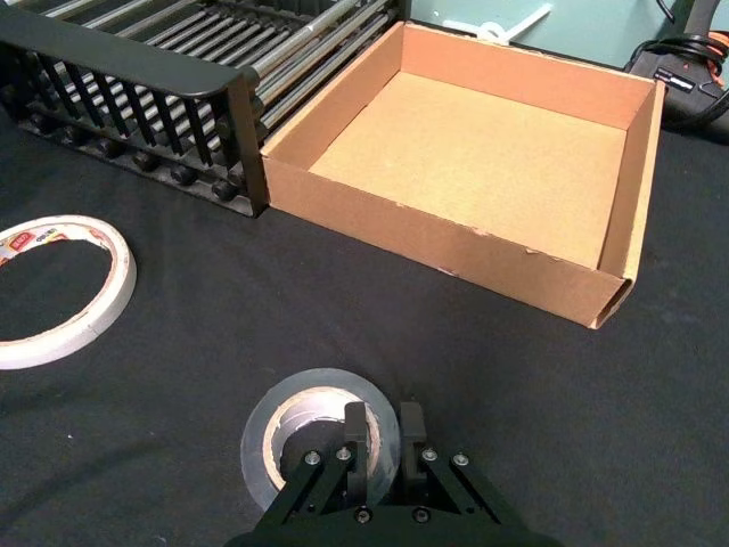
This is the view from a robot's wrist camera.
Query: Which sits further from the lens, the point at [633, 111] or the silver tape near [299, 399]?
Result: the point at [633, 111]
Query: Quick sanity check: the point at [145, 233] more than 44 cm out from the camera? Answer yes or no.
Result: no
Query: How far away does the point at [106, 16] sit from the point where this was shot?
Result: 35.0 cm
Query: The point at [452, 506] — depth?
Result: 13.9 cm
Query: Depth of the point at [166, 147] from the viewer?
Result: 28.1 cm
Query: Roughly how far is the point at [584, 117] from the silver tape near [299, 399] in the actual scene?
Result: 30.6 cm
